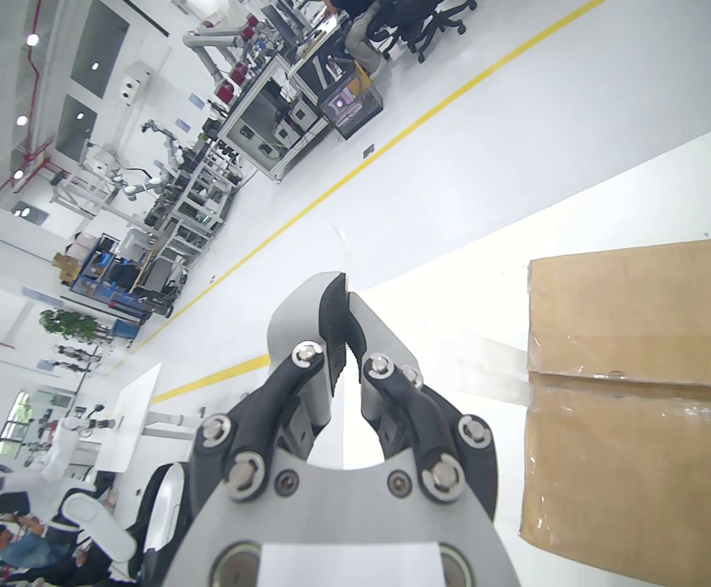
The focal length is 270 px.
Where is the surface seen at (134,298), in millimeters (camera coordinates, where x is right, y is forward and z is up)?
(-3778, 4612, -30)

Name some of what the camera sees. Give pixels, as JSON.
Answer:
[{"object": "box", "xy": [617, 378]}]

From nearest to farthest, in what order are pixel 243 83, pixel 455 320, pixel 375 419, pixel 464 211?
pixel 375 419 < pixel 455 320 < pixel 464 211 < pixel 243 83

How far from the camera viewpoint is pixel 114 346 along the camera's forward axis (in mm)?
5300

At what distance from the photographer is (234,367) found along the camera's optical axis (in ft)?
7.244

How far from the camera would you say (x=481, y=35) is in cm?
186.8

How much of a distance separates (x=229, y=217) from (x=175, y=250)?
47.38 inches

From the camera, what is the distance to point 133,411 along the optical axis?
1.498 m

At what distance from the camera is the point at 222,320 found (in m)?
2.769

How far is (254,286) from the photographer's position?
8.539 ft

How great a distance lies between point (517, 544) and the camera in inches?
11.83

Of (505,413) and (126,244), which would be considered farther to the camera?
(126,244)

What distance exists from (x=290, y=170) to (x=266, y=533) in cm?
372.7

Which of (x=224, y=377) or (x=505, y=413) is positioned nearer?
(x=505, y=413)

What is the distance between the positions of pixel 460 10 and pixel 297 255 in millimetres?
2550

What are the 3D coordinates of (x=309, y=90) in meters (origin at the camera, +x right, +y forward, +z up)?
(-0.362, 2.588, 2.066)

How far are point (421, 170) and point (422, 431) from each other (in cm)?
186.7

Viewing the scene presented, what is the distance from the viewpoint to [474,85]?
1.682m
